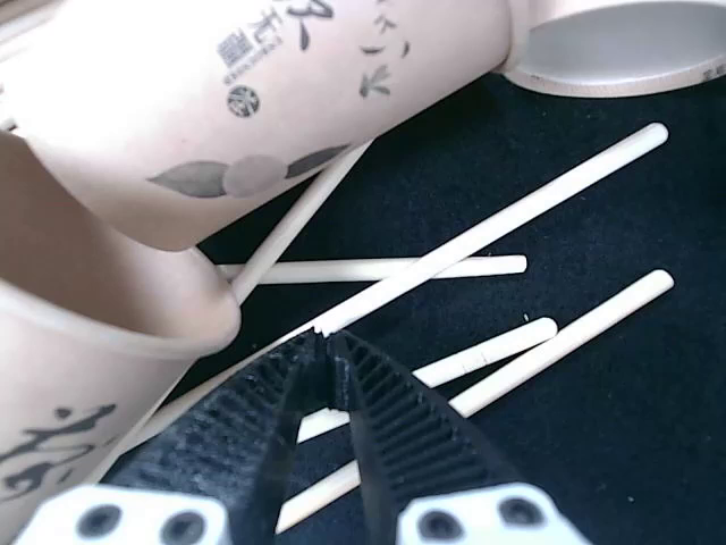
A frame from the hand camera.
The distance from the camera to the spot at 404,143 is 143 millimeters.
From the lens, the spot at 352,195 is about 143 millimeters away.
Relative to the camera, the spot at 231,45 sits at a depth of 80 millimeters.
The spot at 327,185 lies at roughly 143 millimeters from the camera.
